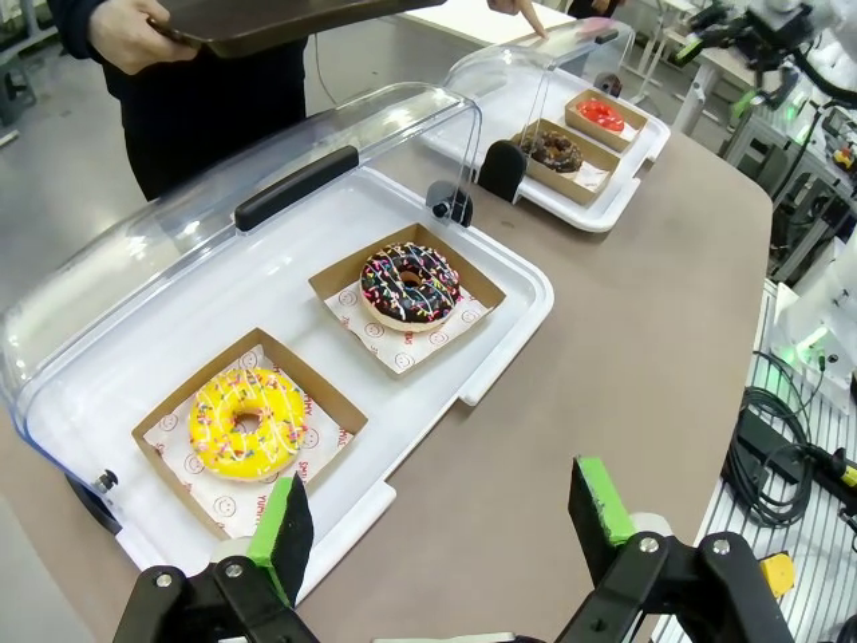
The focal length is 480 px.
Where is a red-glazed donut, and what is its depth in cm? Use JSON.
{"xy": [593, 110], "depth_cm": 74.3}
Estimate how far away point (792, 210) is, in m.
2.119
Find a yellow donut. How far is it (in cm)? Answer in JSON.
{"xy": [236, 454], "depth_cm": 33.0}
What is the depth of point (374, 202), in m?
0.553
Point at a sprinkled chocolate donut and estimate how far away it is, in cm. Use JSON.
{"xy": [409, 284], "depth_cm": 45.1}
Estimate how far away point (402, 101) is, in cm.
36.7
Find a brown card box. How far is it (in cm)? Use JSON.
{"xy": [314, 385], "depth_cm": 38.6}
